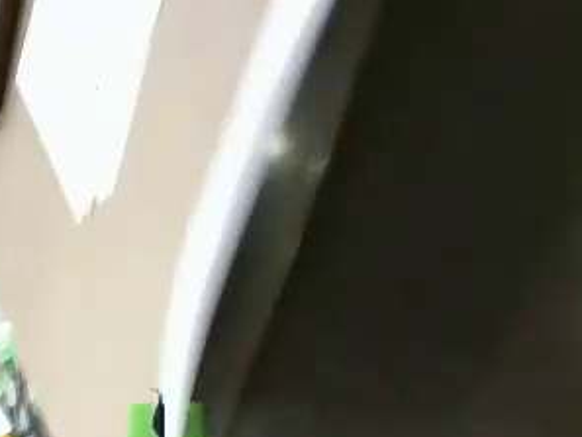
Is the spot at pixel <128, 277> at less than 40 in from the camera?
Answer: yes
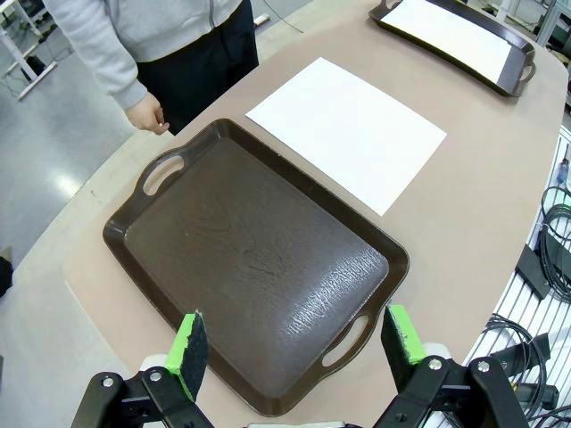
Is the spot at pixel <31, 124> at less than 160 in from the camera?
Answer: yes
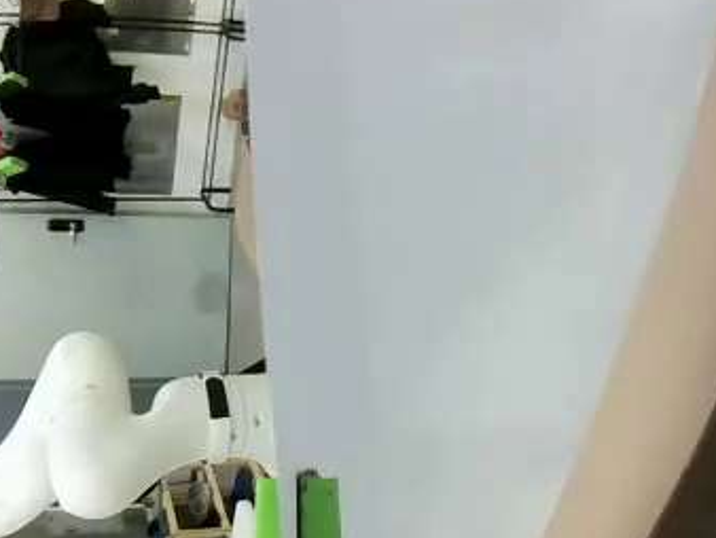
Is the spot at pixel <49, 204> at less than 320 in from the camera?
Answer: yes
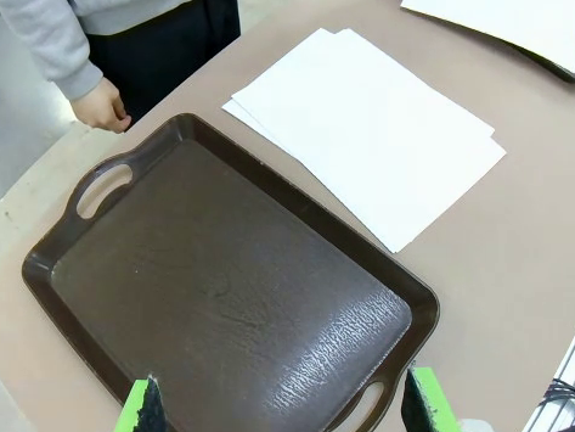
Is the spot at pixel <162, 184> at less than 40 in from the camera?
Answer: yes
